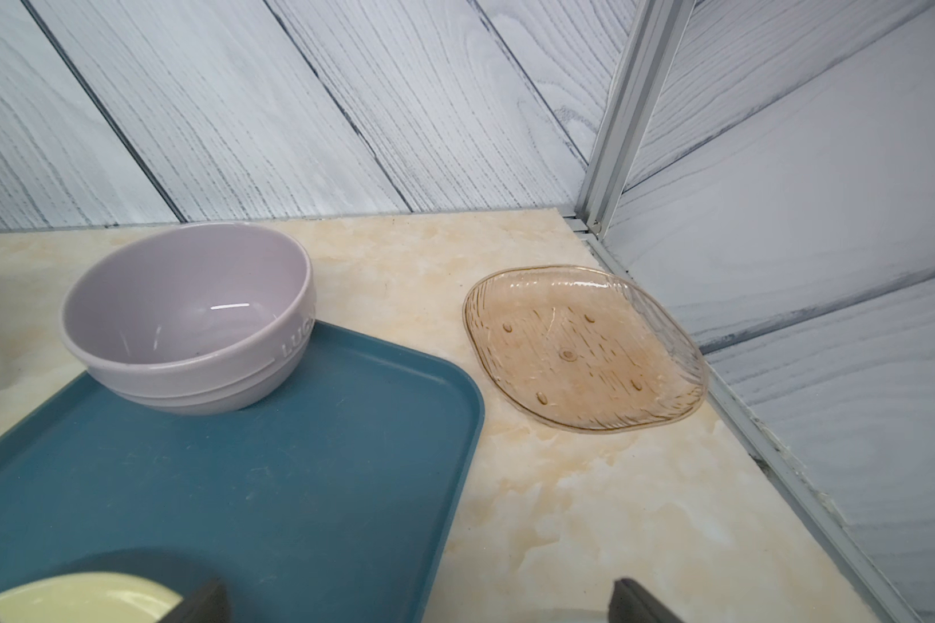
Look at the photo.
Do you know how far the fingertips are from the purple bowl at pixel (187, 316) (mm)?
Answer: 228
